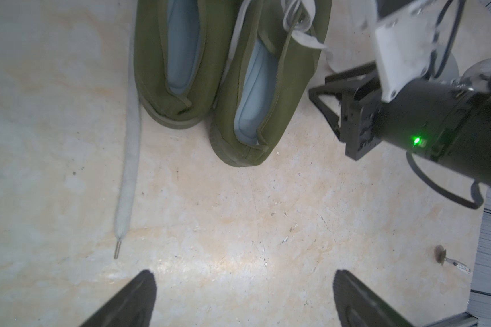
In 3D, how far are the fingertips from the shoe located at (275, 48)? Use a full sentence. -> From the end effector fingertips to the shoe located at (275, 48) it is 186 mm.
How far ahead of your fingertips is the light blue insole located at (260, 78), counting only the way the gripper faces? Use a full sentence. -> Moving straight along its axis, the tool tip reaches the level of the light blue insole located at (260, 78) after 149 mm.
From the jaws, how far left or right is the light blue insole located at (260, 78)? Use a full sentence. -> The left/right displacement of the light blue insole located at (260, 78) relative to the tool tip is 22 mm to the right.
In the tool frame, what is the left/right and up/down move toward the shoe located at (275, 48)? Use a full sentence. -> The in-plane displacement from the gripper axis to the shoe located at (275, 48) amounts to 36 mm to the right and 100 mm up.
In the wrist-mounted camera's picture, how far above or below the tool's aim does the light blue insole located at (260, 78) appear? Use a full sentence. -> On the wrist cam picture, the light blue insole located at (260, 78) is away from where the fingers aim, vertically, by 75 mm up.
